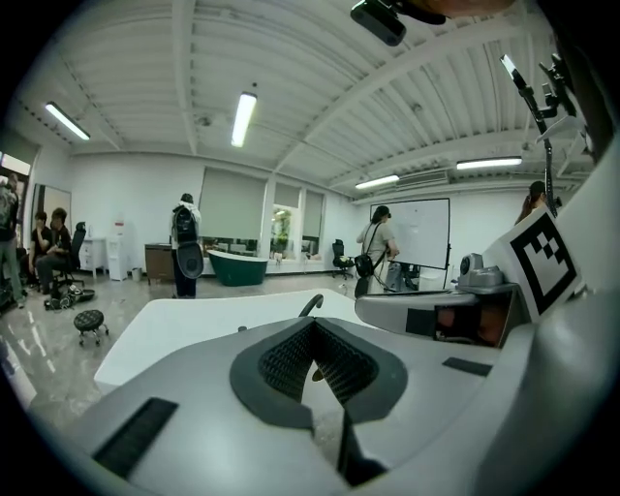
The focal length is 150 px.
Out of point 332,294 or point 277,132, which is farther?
point 277,132

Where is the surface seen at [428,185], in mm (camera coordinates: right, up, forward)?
(2940, 1527, 2969)

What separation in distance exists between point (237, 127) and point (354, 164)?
100.08 inches

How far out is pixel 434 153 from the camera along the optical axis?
182.7 cm

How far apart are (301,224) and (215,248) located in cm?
236.3

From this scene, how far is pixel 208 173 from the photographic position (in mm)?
2789

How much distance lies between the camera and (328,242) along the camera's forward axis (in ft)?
15.438

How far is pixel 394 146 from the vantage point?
2.192m

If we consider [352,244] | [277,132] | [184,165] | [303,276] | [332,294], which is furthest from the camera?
[352,244]

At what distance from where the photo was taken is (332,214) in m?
4.708

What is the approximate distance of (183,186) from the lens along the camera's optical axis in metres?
2.486

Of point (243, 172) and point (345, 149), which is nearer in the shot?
point (345, 149)

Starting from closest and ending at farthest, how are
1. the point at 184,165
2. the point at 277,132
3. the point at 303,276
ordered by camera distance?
the point at 277,132 → the point at 184,165 → the point at 303,276

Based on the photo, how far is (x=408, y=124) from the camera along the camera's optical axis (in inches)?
61.62

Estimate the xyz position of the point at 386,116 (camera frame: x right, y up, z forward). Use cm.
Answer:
(105.3, 184.1, 154.6)

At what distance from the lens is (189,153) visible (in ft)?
7.349

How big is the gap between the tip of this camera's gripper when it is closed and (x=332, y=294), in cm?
128.0

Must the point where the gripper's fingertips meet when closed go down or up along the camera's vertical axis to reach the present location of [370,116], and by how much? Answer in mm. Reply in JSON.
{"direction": "up", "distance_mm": 1913}

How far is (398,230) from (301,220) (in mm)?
2764

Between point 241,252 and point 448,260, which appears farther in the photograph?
point 241,252

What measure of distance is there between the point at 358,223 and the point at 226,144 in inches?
184.47

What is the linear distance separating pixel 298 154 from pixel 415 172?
8.996ft

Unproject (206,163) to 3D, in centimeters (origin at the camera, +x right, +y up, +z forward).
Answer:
(-241.5, 190.8, 268.5)

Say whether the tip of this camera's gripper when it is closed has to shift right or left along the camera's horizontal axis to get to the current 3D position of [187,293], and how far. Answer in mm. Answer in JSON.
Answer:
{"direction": "left", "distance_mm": 1999}

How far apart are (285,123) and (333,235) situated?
3483 millimetres

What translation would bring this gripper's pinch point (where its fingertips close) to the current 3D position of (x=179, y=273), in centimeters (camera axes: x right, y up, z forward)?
(-204.7, -37.5, 168.4)

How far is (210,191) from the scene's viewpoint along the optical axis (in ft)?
9.437
